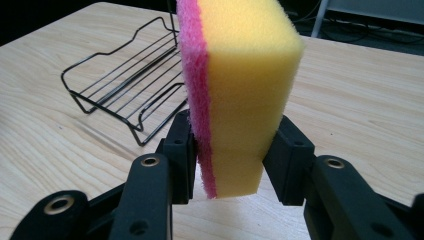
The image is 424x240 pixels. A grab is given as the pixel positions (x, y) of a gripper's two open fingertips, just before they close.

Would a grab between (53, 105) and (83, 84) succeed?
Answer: No

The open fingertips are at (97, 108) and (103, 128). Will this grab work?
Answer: No

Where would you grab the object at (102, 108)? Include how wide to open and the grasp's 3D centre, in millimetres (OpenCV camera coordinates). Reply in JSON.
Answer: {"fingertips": [[83, 125], [116, 111]], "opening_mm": 41, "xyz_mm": [-138, -2, 268]}

